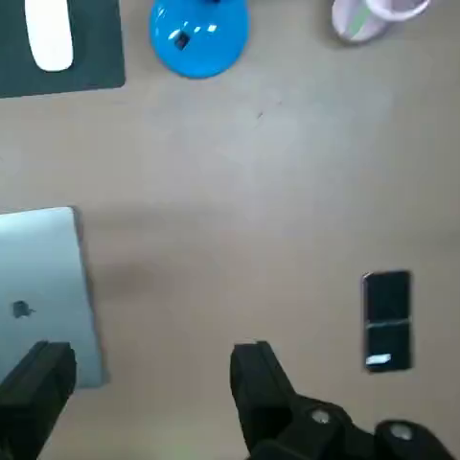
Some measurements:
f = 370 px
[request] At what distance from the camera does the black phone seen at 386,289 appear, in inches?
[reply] 22.9 in.
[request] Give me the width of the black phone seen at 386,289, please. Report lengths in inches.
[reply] 3.0 in.
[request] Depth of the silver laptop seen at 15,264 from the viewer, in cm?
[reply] 57.9 cm.
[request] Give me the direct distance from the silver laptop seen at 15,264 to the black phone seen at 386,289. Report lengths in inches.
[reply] 23.0 in.
